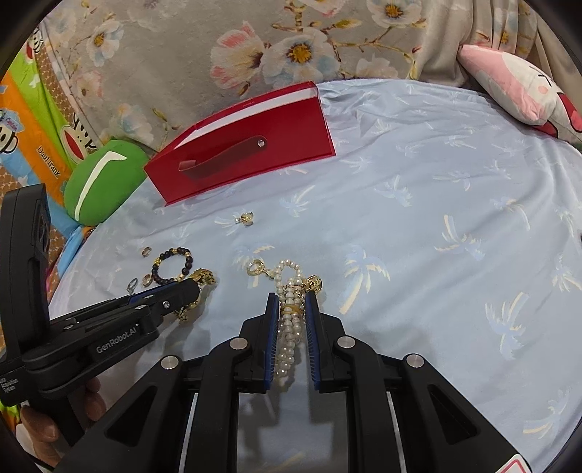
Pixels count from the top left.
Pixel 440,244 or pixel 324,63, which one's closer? pixel 440,244
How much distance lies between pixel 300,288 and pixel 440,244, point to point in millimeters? 117 millimetres
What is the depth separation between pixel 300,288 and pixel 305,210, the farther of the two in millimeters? 102 millimetres
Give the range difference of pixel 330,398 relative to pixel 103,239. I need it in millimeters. -314 millimetres
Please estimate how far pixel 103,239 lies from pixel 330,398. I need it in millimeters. 592 millimetres
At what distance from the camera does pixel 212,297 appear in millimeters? 186 millimetres
